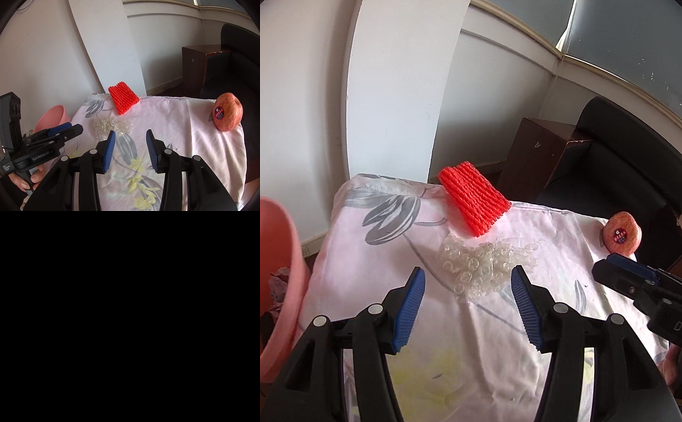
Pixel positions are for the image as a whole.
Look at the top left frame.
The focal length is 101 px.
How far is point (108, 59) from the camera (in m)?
0.520
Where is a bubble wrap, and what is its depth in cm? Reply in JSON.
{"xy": [111, 125], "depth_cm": 25.4}
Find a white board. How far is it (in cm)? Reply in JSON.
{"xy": [105, 45], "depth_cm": 46.4}
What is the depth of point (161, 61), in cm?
86.2
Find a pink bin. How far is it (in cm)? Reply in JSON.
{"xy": [52, 118], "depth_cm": 37.6}
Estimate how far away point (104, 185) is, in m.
0.146
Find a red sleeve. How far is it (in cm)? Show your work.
Position in the image: (123, 99)
Endpoints: (114, 102), (130, 88)
Size in the image = sqrt((130 - 114)^2 + (102 - 88)^2) = 21 px
Real size ≈ 6.1 cm
Distance = focal length * real size / size in the image = 101 * 6.1 / 21 = 29.3 cm
